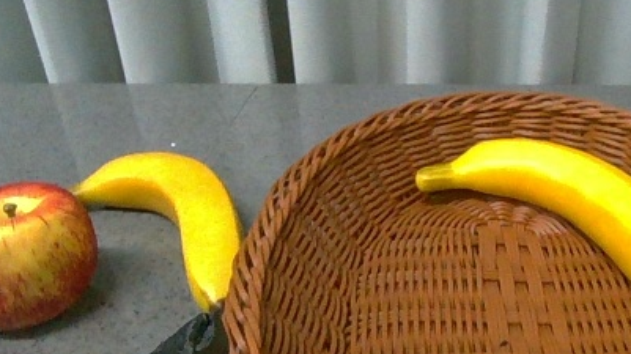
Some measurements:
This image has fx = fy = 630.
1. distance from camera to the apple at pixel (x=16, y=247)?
30.2 cm
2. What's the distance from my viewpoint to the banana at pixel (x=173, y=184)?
39.0 cm
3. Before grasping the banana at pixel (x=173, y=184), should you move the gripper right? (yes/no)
No
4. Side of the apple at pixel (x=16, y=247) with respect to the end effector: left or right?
Left
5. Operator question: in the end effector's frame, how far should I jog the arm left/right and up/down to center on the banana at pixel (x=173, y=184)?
15.6 cm left and 12.6 cm down
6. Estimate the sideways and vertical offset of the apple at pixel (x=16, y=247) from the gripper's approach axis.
20.0 cm left and 10.9 cm down
